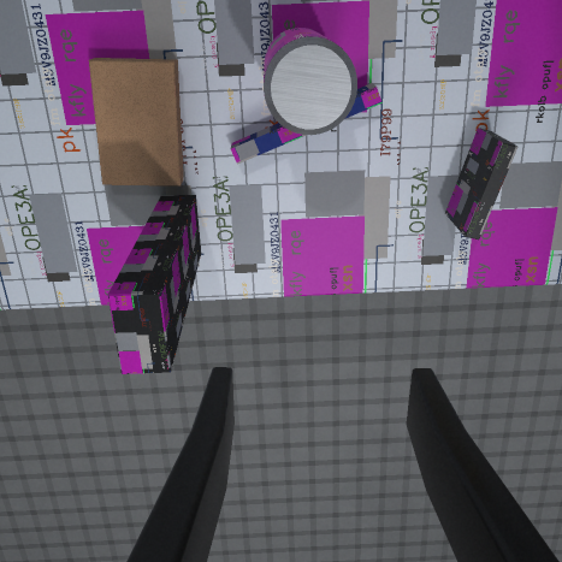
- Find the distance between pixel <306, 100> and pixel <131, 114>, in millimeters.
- ~169 mm
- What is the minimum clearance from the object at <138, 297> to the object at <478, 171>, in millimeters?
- ~209 mm
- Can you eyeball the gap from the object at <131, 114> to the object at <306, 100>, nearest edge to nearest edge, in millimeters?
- ~65 mm
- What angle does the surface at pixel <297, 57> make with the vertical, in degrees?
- ~90°
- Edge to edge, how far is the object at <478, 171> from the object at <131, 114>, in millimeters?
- ~221 mm
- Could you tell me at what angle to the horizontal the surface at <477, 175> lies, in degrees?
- ~90°
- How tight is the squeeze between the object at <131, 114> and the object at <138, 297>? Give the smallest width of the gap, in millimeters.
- ~13 mm
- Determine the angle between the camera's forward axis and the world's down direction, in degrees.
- ~25°
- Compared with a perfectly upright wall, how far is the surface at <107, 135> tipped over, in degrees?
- ~90°
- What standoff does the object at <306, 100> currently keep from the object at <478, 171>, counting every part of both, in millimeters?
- ~124 mm
